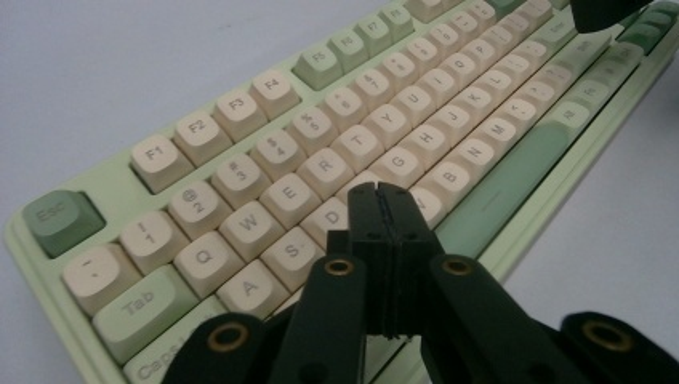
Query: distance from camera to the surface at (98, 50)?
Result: 22.4 centimetres
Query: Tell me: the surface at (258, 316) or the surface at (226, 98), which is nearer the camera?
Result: the surface at (258, 316)
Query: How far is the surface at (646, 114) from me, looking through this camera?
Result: 20.6 centimetres
